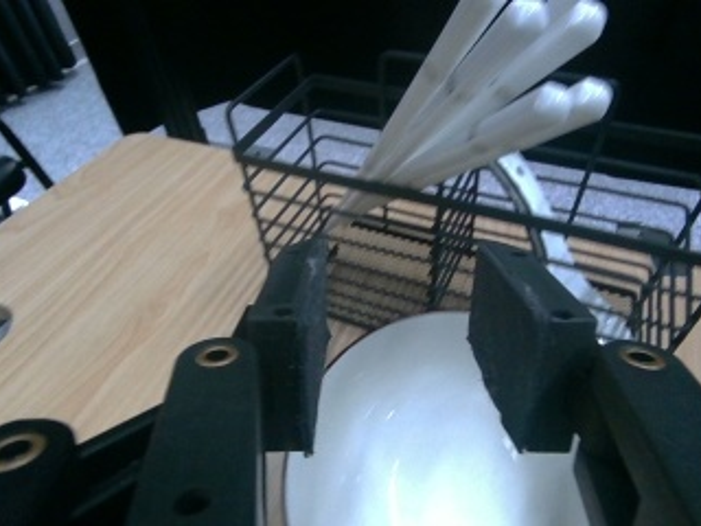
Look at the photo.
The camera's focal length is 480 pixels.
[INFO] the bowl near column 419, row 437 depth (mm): 187
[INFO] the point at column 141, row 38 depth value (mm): 1207
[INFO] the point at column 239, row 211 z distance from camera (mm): 396
